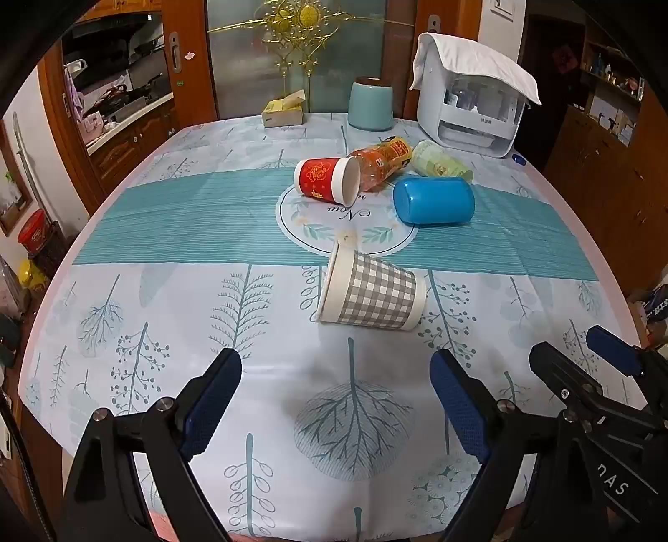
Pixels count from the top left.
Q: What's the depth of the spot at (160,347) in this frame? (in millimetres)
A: 214 mm
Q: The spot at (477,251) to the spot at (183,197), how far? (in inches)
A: 18.3 in
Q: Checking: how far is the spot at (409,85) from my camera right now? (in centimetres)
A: 56.3 cm
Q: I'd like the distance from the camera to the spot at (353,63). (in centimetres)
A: 54.3 cm
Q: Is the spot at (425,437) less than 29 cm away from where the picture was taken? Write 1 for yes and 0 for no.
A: 1
